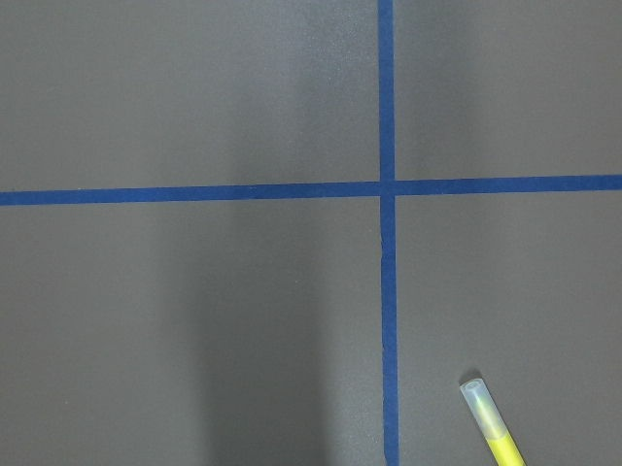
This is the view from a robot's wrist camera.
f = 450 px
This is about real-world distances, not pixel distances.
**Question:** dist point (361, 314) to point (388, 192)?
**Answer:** 8.4 cm

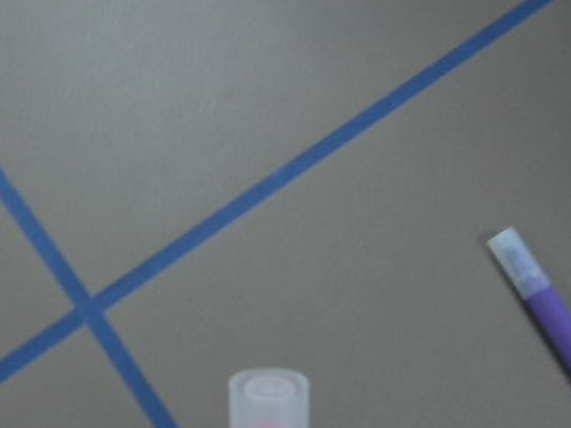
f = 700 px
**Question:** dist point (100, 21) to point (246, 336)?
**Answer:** 20.6 cm

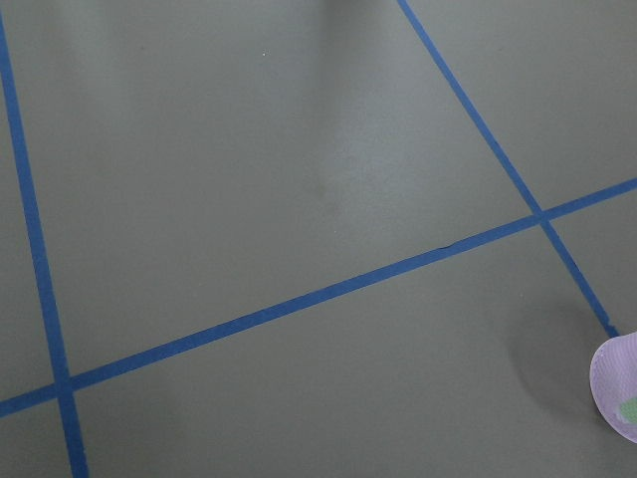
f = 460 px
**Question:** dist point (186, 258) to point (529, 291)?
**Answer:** 27.9 cm

